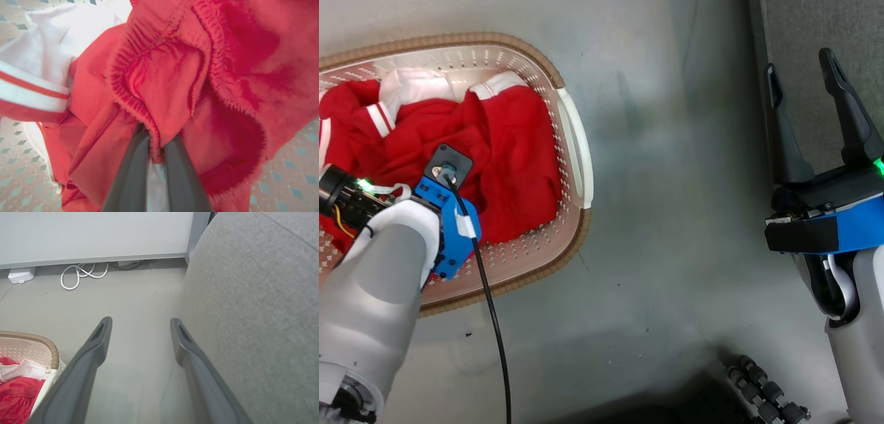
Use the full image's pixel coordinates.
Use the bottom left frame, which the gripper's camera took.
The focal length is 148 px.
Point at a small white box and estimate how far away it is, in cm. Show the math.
Pixel: (20, 274)
Edges: (8, 277), (33, 274)
Span in the image = sqrt((33 - 8)^2 + (277 - 274)^2) = 25 px
Real span: about 10.3 cm
Distance = focal length * real span / span in the image = 148 * 10.3 / 25 = 61.0 cm
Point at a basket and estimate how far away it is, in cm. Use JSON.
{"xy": [41, 339], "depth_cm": 26.1}
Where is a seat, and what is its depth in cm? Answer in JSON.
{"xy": [267, 297], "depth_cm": 10.7}
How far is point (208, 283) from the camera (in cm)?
18.7
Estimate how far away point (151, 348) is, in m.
0.41
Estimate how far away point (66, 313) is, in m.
0.50
